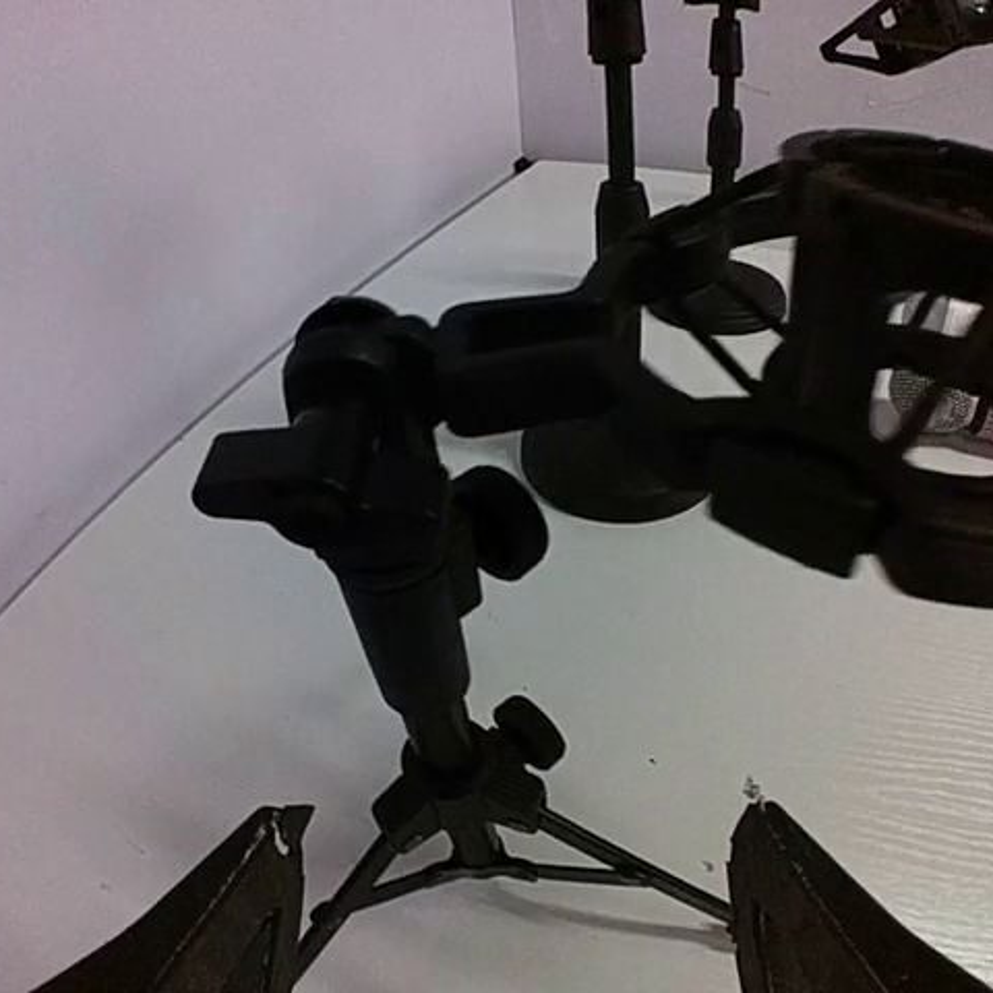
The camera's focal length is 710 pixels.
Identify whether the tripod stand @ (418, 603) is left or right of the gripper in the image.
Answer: Left.
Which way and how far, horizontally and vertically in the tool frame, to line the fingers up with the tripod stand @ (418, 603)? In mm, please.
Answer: Left: 16 millimeters / up: 22 millimeters.
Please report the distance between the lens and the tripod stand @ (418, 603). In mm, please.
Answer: About 113 millimeters.
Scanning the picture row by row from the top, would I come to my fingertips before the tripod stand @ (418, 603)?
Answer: No.
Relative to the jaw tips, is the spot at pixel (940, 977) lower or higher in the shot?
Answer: Lower.
